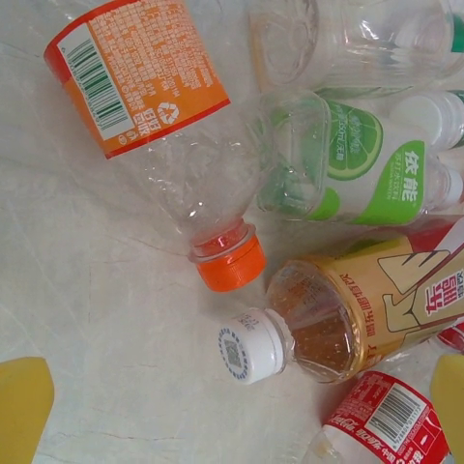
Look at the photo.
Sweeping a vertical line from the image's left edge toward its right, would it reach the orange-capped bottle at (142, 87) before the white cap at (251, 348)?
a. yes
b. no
a.

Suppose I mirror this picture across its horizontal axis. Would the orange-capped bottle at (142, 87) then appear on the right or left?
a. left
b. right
a.

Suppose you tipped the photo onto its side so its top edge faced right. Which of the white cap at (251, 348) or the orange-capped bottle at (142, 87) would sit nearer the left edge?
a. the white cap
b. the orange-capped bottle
a.

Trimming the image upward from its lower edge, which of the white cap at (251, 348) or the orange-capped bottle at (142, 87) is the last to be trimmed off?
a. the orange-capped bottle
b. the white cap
a.

